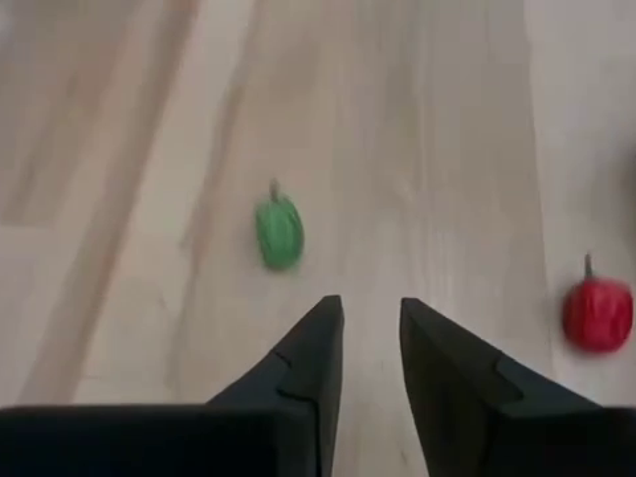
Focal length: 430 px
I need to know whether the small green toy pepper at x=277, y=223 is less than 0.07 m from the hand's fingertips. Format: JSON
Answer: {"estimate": false}
